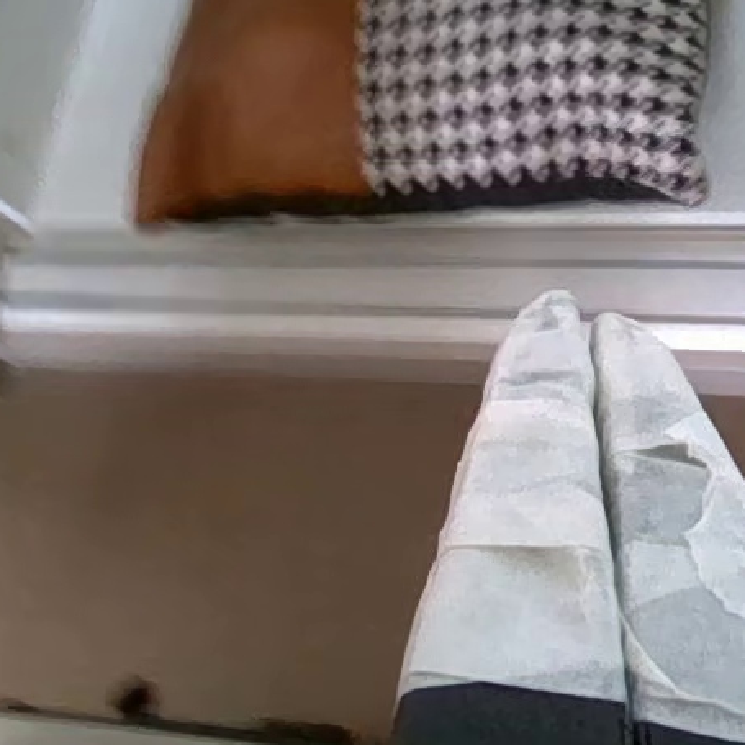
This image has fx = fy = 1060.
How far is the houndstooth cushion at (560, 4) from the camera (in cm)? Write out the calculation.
Physical span ≈ 23.0 cm
Edges: (362, 4), (706, 4)
Span in pixels = 706 - 362 = 344 px
Depth = focal length × physical span / span in pixels = 1060 × 23.0 / 344 = 70.9 cm
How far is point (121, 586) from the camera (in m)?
0.87
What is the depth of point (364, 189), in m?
0.74
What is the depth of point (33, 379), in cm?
96.0
